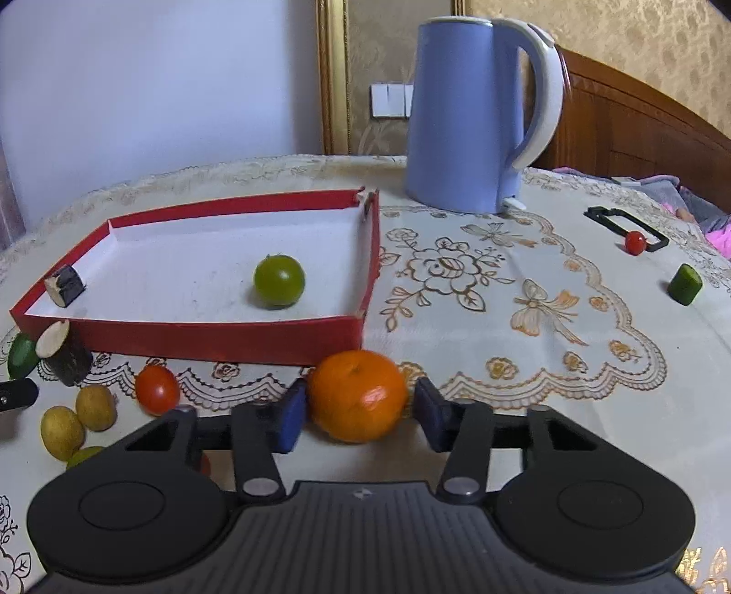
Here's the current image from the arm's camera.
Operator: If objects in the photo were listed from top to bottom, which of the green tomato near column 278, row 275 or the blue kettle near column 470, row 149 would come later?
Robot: the green tomato
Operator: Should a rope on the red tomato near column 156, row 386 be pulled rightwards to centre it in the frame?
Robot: yes
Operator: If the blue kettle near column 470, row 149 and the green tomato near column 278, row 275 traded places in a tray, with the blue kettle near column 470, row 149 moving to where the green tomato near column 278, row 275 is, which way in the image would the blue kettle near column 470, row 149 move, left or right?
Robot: left
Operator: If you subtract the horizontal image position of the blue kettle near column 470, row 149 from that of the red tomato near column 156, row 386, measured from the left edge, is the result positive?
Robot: no
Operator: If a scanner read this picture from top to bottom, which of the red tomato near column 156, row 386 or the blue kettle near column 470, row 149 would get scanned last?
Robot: the red tomato
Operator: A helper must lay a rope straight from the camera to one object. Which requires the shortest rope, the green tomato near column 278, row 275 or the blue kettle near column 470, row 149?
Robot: the green tomato
